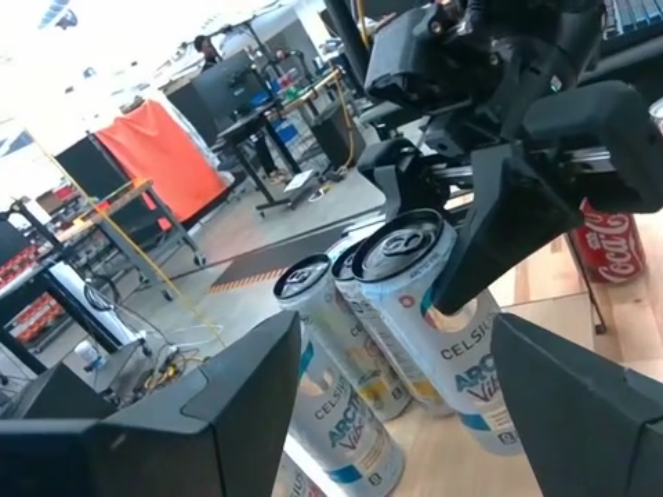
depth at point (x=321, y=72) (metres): 4.9
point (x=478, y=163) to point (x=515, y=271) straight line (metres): 0.4
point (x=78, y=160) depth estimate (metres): 4.7
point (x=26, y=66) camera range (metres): 4.4
